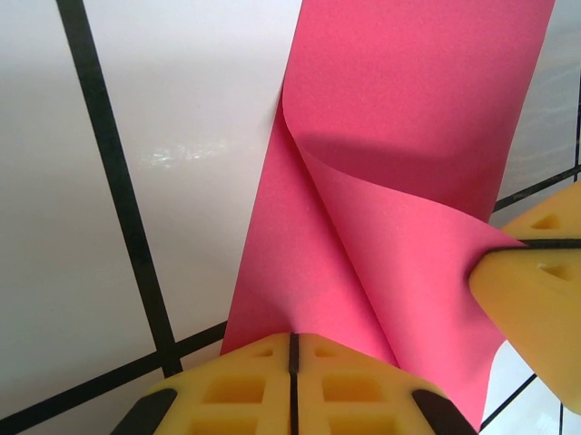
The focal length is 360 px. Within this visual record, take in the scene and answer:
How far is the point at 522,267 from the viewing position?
81 mm

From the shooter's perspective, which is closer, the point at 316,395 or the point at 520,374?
the point at 316,395

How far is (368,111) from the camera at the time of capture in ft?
0.313

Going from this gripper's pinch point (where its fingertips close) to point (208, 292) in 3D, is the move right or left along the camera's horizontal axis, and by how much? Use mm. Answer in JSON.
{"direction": "left", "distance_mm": 19}

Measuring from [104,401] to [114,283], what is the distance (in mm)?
24

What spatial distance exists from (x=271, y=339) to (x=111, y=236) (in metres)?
0.043

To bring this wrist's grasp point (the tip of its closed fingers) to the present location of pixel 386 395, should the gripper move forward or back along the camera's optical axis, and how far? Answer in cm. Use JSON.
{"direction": "back", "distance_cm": 3.1}

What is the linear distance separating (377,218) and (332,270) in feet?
0.079

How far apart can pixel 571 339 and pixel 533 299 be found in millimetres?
10

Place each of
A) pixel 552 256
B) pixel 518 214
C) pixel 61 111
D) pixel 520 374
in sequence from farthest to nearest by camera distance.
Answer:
pixel 520 374, pixel 518 214, pixel 552 256, pixel 61 111

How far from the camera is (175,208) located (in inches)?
2.88

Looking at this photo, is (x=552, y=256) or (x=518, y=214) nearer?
(x=552, y=256)

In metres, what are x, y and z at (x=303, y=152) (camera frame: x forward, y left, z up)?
(0.081, -0.003, 0.015)

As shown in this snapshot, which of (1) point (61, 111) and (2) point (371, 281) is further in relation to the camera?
(2) point (371, 281)

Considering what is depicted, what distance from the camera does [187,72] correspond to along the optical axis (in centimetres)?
7.0

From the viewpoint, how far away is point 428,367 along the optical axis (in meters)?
0.104

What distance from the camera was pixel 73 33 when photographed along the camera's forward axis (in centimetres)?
6.0

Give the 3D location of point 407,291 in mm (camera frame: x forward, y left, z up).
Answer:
(88, -29, -18)

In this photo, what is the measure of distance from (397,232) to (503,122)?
8.6cm

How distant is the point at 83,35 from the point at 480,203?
0.131 metres

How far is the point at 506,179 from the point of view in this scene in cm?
14.0

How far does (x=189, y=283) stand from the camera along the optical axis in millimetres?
77

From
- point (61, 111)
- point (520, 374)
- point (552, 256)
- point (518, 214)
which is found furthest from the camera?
point (520, 374)

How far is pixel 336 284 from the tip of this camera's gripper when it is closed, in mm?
21

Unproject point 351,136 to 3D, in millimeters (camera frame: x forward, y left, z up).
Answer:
(93, -16, 22)

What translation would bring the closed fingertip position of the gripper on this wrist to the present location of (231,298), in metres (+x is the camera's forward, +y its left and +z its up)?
(-0.011, 0.015, 0.016)

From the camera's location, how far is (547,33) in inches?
5.54
